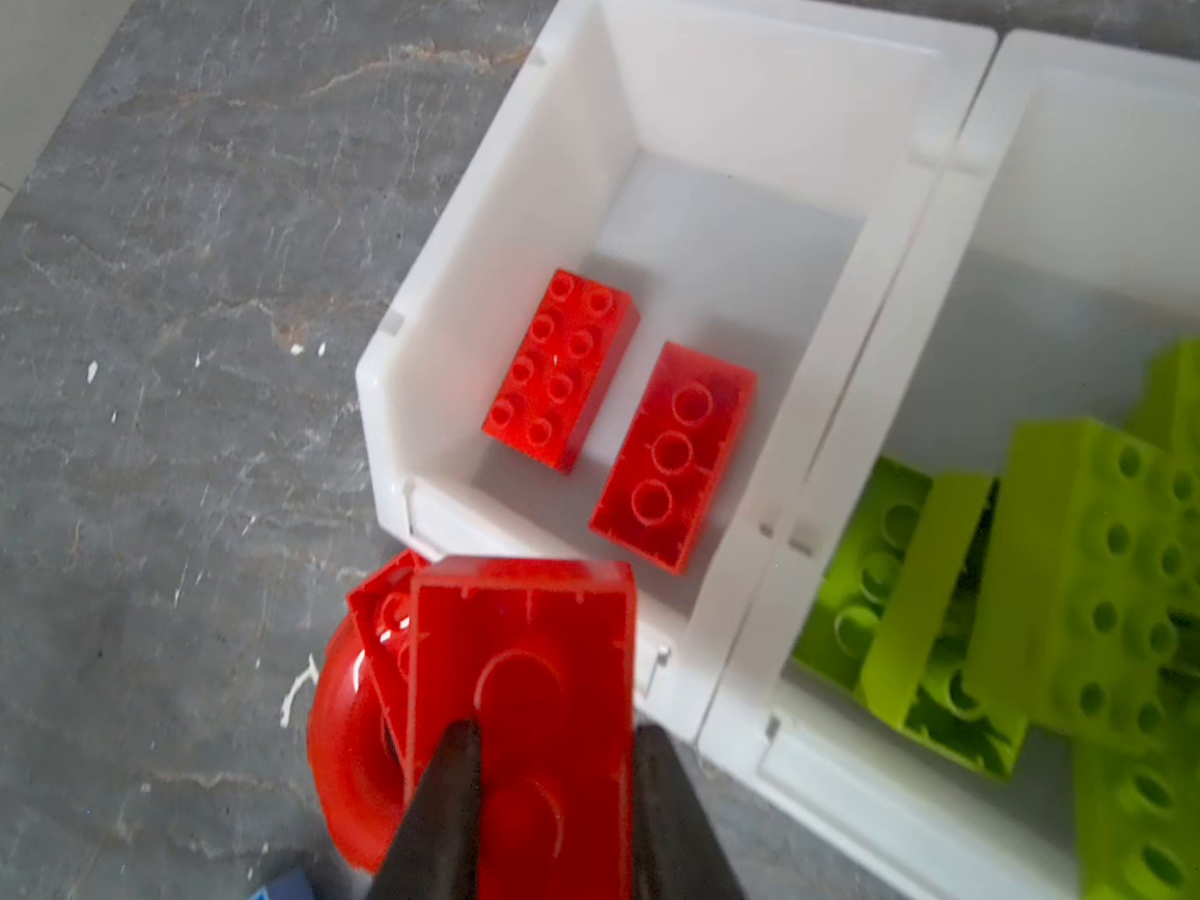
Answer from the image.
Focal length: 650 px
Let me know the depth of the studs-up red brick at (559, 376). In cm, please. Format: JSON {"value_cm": 22.4}
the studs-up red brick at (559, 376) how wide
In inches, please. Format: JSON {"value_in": 1.4}
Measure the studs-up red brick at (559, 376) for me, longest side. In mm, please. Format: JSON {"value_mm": 62}
